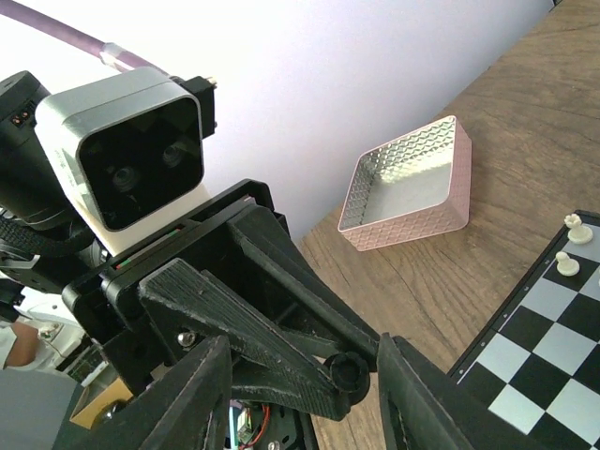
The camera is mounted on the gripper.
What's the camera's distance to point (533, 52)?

55.5 cm

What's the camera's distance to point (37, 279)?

23.5 cm

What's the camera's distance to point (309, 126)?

66.7 cm

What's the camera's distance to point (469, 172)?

48.5 cm

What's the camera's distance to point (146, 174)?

12.4 cm

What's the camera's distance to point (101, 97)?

10.9 cm

